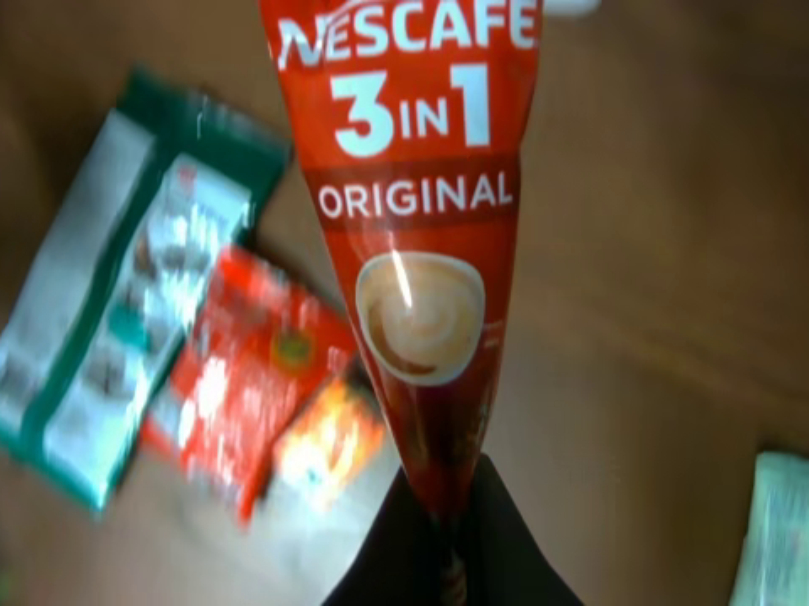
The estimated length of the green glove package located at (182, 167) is 30 cm.
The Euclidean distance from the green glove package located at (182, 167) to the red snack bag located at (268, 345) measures 14 cm.
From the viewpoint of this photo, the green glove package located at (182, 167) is 37 cm away.
